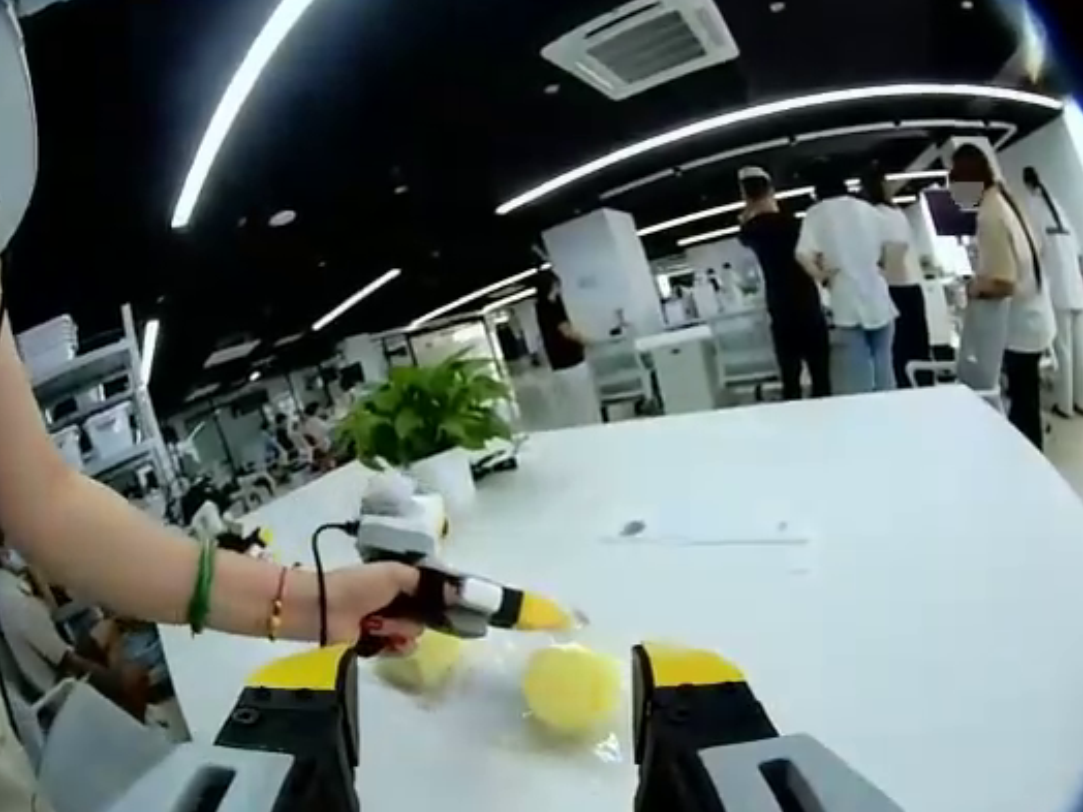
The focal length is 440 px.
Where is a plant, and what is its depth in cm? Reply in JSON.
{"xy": [435, 410], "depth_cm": 84.6}
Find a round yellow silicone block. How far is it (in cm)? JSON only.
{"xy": [571, 682], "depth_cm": 29.8}
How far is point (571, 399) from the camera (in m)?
3.265
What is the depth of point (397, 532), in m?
0.337
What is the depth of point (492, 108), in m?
2.328
